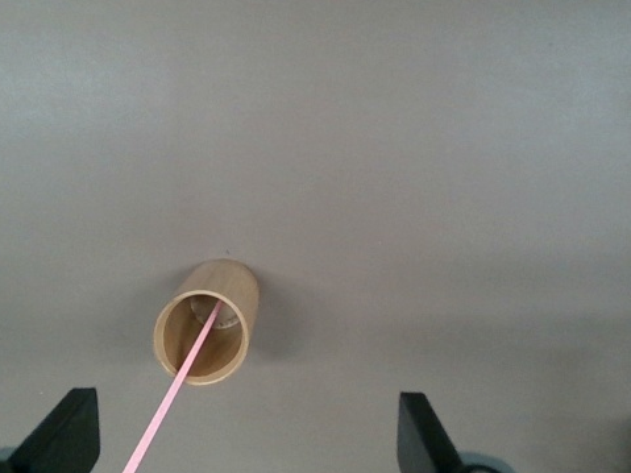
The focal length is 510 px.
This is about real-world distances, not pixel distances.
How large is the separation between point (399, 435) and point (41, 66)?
50.4cm

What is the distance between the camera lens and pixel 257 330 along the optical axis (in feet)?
1.79

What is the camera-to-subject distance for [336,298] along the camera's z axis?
54.2 centimetres

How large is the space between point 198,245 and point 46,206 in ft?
0.53

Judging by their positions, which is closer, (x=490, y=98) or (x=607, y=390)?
(x=490, y=98)

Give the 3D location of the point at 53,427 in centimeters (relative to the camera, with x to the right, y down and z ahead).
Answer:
(-6.5, 4.7, 12.4)

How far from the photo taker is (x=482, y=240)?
0.54 meters

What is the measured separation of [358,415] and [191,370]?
0.21 meters

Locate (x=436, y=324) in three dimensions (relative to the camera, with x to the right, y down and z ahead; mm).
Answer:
(127, 93, 551)

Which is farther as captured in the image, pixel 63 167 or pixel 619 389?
pixel 619 389

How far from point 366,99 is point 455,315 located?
0.24 metres

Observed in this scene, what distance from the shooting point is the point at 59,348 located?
54.1cm

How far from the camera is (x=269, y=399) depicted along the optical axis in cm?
56.0

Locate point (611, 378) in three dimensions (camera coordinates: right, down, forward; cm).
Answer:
(31.8, 15.3, 57.0)

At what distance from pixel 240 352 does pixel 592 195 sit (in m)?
0.39

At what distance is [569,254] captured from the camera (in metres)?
0.54

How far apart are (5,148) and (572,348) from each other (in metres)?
0.63

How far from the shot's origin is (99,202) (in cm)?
51.3

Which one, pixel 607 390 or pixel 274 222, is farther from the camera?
pixel 607 390

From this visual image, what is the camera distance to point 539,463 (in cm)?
58.6

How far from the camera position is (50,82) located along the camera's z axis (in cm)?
48.9
